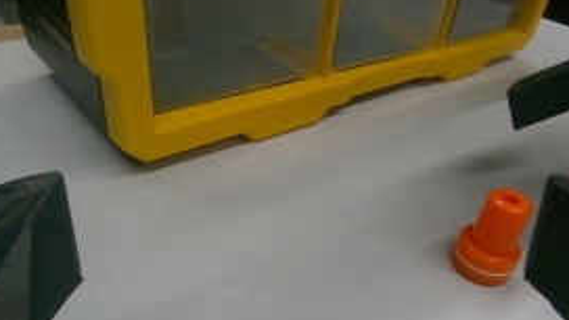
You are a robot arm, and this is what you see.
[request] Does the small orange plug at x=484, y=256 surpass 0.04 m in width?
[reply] No
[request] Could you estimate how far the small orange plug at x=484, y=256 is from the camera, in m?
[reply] 0.189 m
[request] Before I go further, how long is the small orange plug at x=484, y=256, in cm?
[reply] 4.1 cm
